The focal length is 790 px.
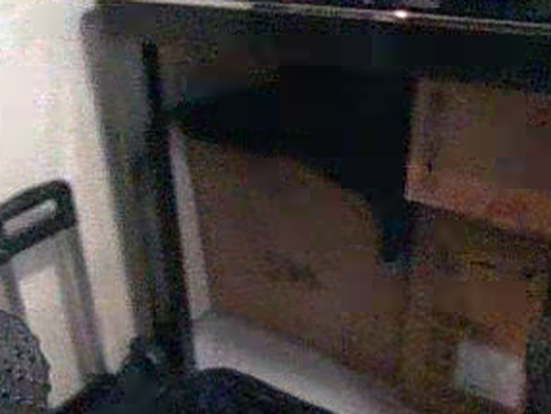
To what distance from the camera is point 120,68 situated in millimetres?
1070

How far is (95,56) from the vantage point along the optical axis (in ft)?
3.624

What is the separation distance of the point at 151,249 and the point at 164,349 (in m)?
0.178

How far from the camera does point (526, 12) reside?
0.759m

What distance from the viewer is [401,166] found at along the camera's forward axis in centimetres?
99.1

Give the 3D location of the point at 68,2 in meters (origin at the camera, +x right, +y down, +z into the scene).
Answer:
(-0.276, -0.270, 1.051)

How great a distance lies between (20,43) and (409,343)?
687 mm

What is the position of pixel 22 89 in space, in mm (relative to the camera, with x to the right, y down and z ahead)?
(-331, -152, 1017)

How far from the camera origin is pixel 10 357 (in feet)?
0.297

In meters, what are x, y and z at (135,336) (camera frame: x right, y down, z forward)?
(-0.234, 0.216, 1.285)

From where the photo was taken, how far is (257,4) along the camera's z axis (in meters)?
0.893

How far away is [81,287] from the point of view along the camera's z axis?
111.2 cm

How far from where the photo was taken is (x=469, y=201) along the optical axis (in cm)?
94.2

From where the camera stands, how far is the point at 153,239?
3.888ft

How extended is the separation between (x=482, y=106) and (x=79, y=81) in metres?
0.542
